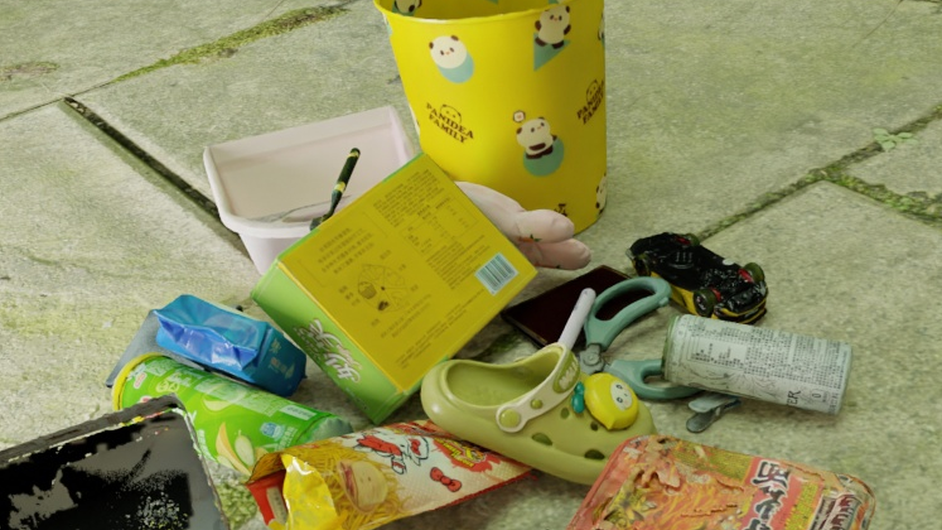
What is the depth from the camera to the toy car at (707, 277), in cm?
107.4
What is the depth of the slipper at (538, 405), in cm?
88.0
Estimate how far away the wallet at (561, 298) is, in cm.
107.6
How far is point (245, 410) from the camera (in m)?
0.907
